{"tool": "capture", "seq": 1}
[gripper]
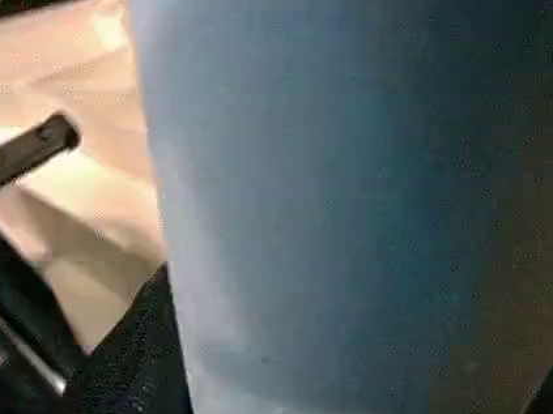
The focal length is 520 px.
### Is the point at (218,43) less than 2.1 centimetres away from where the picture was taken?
no

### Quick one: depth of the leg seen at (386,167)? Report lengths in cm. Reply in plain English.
It's roughly 4.0 centimetres from the lens.

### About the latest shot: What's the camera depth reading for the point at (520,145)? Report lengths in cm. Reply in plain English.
The depth is 3.9 centimetres.

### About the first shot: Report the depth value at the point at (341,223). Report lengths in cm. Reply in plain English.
Maybe 4.3 centimetres.

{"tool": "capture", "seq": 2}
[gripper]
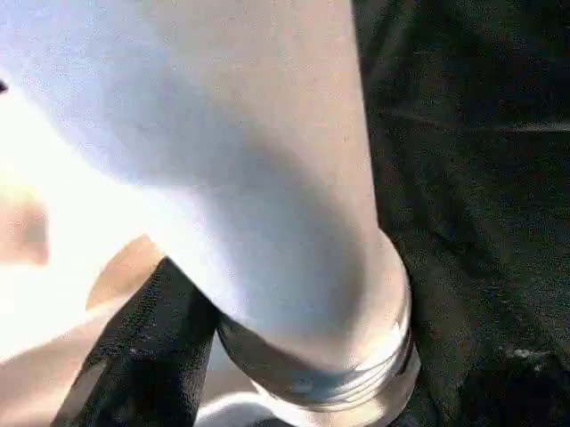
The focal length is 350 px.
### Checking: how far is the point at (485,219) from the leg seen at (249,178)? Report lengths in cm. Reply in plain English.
About 12.5 centimetres, straight-line.

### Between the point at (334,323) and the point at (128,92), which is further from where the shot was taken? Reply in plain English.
the point at (334,323)

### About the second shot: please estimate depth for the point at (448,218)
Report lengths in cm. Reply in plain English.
About 14.7 centimetres.

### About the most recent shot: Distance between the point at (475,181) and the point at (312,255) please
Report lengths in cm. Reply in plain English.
About 12.3 centimetres.

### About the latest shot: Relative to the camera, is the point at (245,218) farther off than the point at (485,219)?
no

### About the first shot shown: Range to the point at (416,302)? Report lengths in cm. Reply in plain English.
Depth: 4.7 centimetres.

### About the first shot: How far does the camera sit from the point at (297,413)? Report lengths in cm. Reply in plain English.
It's 5.7 centimetres away.

